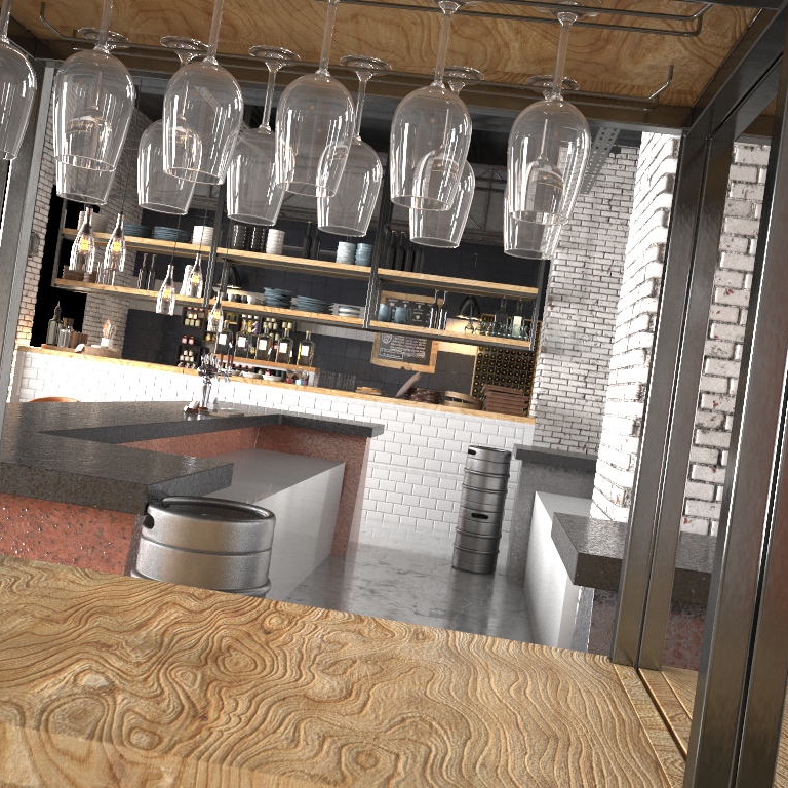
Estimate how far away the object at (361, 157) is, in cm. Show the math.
Endpoints: (369, 56), (342, 235)
True size ≈ 28.7 cm
Size in the image = √((369 − 342)² + (235 − 56)²) = 181 px
Focal length ≈ 910 px
Depth = focal length × true size ÷ size in the image = 910 × 28.7 ÷ 181 = 144.3 cm
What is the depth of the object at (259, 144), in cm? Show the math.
Endpoints: (271, 46), (251, 224)
True size ≈ 28.7 cm
Size in the image = √((271 − 251)² + (224 − 46)²) = 179 px
Depth = focal length × true size ÷ size in the image = 910 × 28.7 ÷ 179 = 145.9 cm
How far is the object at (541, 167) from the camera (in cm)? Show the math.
Endpoints: (559, 74), (521, 258)
True size ≈ 29.0 cm
Size in the image = √((559 − 521)² + (258 − 74)²) = 188 px
Depth = focal length × true size ÷ size in the image = 910 × 29.0 ÷ 188 = 140.4 cm
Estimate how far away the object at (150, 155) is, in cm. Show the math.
Endpoints: (179, 36), (162, 213)
True size ≈ 28.6 cm
Size in the image = √((179 − 162)² + (213 − 36)²) = 178 px
Depth = focal length × true size ÷ size in the image = 910 × 28.6 ÷ 178 = 146.2 cm
